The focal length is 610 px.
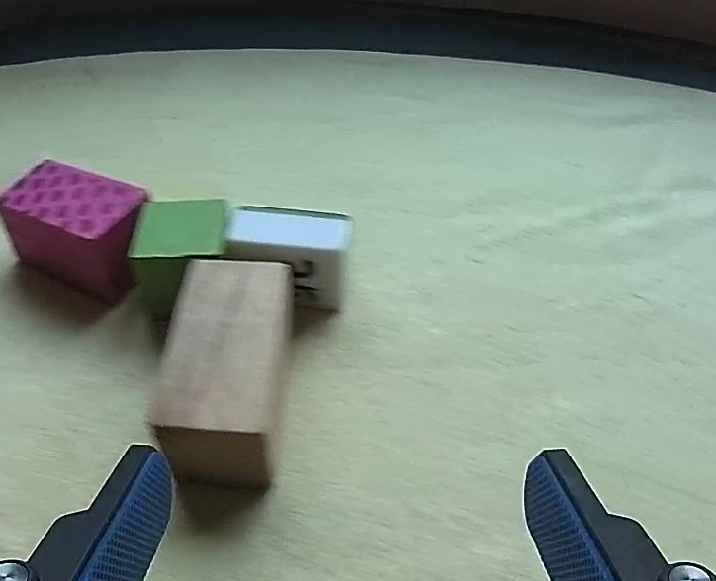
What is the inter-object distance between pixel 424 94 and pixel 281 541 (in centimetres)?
24.8

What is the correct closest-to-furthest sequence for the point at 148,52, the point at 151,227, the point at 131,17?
the point at 151,227 → the point at 148,52 → the point at 131,17

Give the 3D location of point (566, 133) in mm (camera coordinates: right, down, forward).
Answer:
(109, -81, 296)

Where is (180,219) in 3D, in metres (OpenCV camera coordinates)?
(-0.058, -0.023, 0.191)

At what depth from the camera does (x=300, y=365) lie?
0.612 ft

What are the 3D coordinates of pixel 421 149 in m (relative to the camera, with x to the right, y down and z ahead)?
(0.030, -0.065, 0.276)

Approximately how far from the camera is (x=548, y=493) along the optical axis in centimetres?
10.2

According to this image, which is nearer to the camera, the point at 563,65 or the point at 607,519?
the point at 607,519

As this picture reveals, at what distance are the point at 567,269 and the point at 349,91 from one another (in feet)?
0.526

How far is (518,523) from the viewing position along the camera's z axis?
0.494 feet

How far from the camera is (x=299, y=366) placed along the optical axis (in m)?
0.186

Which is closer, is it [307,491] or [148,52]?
[307,491]

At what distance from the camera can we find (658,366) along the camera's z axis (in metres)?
0.190

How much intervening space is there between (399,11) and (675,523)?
1.260 ft

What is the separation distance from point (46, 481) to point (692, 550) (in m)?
0.185

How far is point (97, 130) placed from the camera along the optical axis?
28.6cm

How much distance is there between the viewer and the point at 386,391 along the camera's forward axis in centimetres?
18.1

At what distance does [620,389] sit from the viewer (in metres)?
0.183

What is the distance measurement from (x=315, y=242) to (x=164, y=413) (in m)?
0.073

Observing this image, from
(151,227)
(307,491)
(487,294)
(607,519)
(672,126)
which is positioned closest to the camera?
(607,519)

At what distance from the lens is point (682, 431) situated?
0.171 meters

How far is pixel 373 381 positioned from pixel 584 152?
0.177 meters

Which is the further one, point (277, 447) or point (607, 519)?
point (277, 447)
